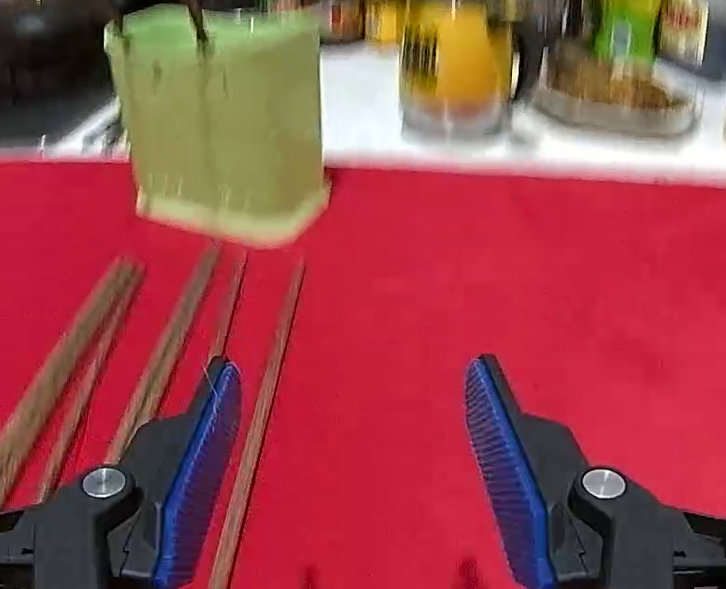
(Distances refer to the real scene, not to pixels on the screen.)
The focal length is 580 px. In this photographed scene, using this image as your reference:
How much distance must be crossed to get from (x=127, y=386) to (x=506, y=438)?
236 mm

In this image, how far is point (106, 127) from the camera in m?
0.56

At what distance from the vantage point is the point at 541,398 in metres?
0.27

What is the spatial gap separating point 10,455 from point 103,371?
71mm

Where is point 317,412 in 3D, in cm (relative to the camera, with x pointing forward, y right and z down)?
(26.6, -2.1, 5.5)

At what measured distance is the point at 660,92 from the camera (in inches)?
21.24

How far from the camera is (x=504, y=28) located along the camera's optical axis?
42.6 centimetres

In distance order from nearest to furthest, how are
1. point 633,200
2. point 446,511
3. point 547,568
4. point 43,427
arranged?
point 547,568 < point 446,511 < point 43,427 < point 633,200

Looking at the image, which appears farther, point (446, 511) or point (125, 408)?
point (125, 408)

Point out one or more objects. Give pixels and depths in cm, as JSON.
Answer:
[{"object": "dark wok", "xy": [35, 3], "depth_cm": 50.8}, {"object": "white counter", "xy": [624, 143], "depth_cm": 50.1}, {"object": "pale green slotted utensil holder", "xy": [222, 124], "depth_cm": 33.6}]

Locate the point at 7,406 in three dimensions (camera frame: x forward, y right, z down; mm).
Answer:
(260, -187, 65)

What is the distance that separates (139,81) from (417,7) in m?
0.24

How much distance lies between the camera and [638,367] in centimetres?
27.7

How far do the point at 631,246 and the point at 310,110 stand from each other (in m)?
0.23

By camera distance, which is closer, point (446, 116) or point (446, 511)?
point (446, 511)

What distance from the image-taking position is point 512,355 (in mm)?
291

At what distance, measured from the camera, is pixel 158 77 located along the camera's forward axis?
33.1cm

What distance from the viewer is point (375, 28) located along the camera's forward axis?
0.75 m
